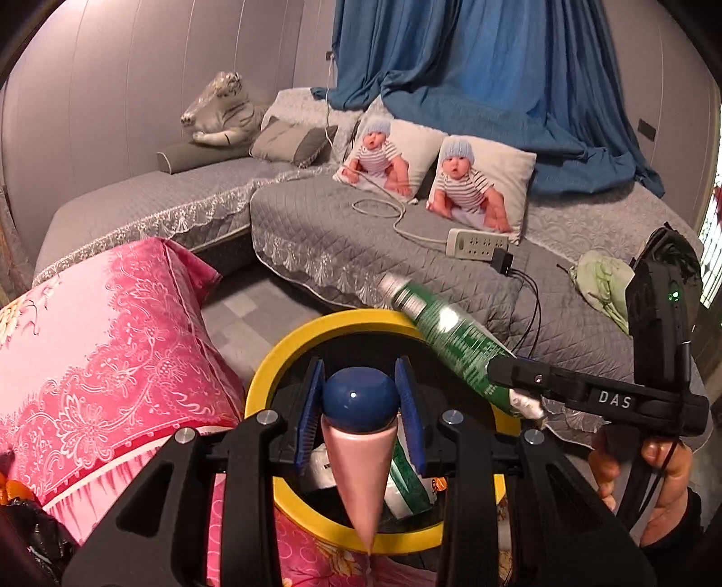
Depth to the yellow-rimmed bin at (289, 357), please. Use a full sentence.
The camera is separated from the yellow-rimmed bin at (289, 357) by 279 millimetres.

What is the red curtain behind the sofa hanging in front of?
The curtain is blue, not red, and it hangs in front of a grey wall.

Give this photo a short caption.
Gripper working above a bin in a living room

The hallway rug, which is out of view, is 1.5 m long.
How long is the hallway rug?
1.5 m

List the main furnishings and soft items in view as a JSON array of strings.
["sofa", "curtain", "cushions", "quilted sofa cover", "pink patterned fabric"]

